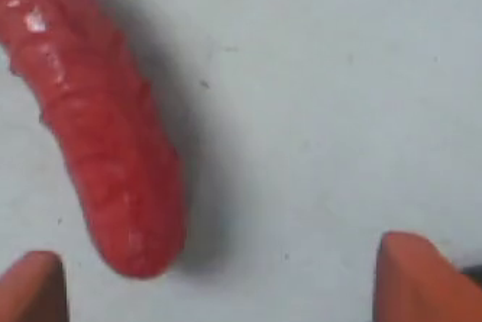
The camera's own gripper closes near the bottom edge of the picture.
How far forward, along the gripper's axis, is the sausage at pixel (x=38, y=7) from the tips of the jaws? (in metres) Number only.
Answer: 0.064
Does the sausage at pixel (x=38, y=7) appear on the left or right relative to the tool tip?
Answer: left
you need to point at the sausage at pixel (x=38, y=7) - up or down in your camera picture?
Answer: up
